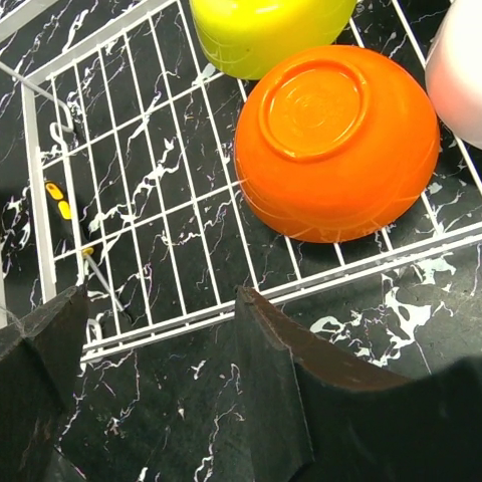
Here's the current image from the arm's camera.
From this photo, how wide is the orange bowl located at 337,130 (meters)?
0.104 meters
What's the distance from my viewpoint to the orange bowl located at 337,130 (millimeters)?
212 millimeters
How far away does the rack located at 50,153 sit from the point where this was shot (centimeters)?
44.0 centimeters
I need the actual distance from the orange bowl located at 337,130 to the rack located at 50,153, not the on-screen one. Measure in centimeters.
31.1 centimeters
